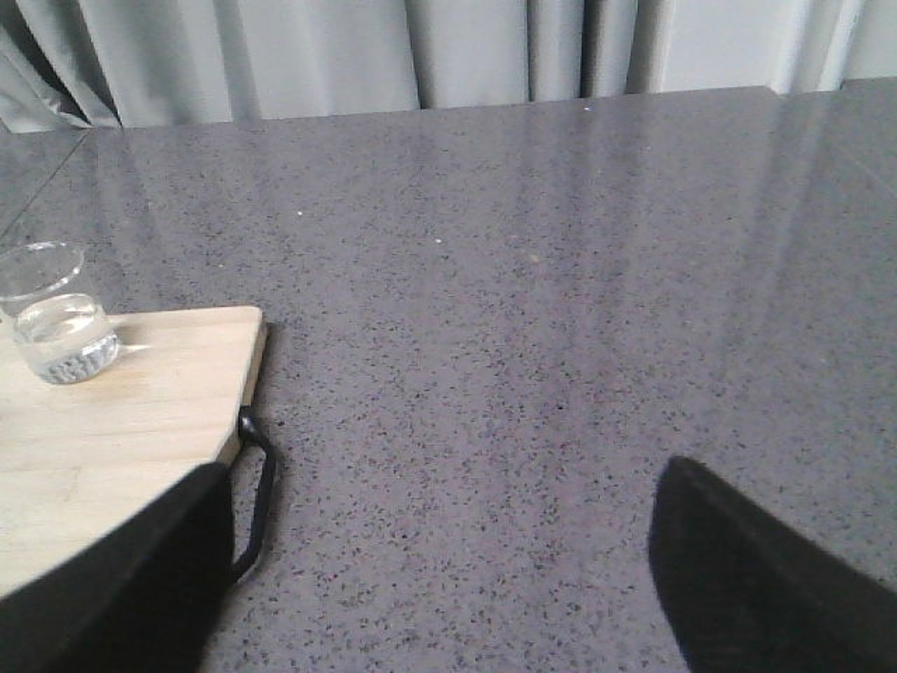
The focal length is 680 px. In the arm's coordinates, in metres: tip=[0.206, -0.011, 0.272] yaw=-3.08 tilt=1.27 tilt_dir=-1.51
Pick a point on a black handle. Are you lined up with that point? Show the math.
Black handle: at (247, 428)
Going straight down, the gripper lands: below the image
Error right in the image ≈ -0.104 m
Error up in the image ≈ 0.165 m
Image right, in the arm's axes = (cos(yaw), sin(yaw)) = (cos(-3.08), sin(-3.08)) = (-0.998, -0.062)
Image up, in the arm's axes = (-sin(yaw), cos(yaw)) = (0.062, -0.998)
Move = error right × image right + error up × image up = -0.104 × (-0.998, -0.062) + 0.165 × (0.062, -0.998) = (0.114, -0.158) m
New position = tip + move = (0.206, -0.011) + (0.114, -0.158) = (0.320, -0.169) m
Length of the move = √(0.114² + (-0.158)²) = 0.195 m
Lined up (within 0.02 m)? 0.195 ≥ 0.02, so no
